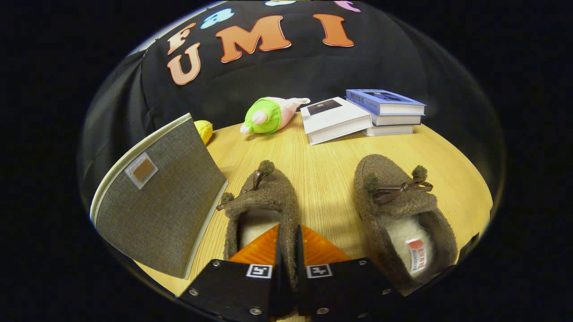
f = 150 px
depth at the spot at (299, 63): 516 millimetres
range to the table at (322, 152): 314 millimetres
camera range to the spot at (246, 83): 592 millimetres
the spot at (257, 153) camera range: 371 millimetres
the spot at (252, 140) distance from viewpoint: 445 millimetres
